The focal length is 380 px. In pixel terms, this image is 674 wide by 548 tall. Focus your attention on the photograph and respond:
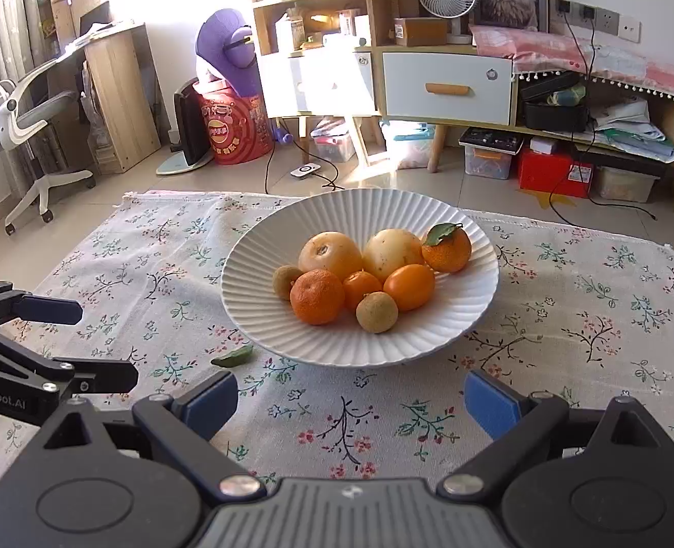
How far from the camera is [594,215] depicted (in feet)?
2.935

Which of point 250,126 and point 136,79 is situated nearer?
point 250,126

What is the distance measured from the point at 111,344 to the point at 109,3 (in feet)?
6.895

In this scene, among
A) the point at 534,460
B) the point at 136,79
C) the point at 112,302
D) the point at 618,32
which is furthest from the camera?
the point at 136,79

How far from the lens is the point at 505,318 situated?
0.897ft

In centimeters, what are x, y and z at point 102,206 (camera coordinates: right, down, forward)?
(-98.2, -29.0, 135.4)

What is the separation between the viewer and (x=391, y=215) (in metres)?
0.347

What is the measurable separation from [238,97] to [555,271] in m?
1.258

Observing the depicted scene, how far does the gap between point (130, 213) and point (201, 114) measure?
994mm

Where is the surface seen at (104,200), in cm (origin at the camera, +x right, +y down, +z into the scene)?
(-100.1, -32.0, 139.4)

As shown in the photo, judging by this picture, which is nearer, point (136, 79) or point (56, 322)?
point (56, 322)

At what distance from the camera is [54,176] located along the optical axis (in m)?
1.473

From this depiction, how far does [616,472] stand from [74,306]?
12.22 inches

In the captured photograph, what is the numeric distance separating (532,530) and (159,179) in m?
1.648

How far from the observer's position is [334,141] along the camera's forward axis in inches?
47.88

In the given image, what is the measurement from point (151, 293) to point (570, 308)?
389mm

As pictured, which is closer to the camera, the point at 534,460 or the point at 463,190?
the point at 534,460

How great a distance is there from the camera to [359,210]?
35.6cm

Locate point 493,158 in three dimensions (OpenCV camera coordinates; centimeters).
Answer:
(46.9, -35.3, 104.4)

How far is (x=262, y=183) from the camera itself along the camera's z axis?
3.999ft

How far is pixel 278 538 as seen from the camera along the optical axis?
0.041 m

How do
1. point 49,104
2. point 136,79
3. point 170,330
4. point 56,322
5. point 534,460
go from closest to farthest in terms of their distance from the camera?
point 534,460 < point 56,322 < point 170,330 < point 49,104 < point 136,79

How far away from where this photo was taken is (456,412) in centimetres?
22.0
